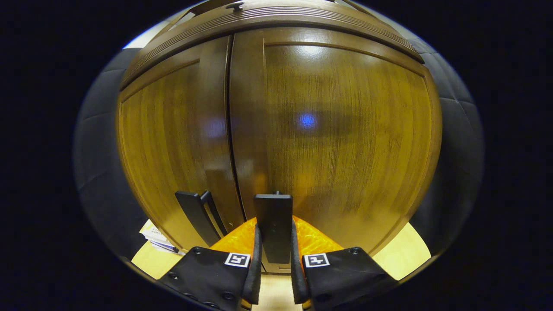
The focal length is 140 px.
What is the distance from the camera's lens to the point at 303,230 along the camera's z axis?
11.2cm

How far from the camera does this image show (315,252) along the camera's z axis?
7.6 cm
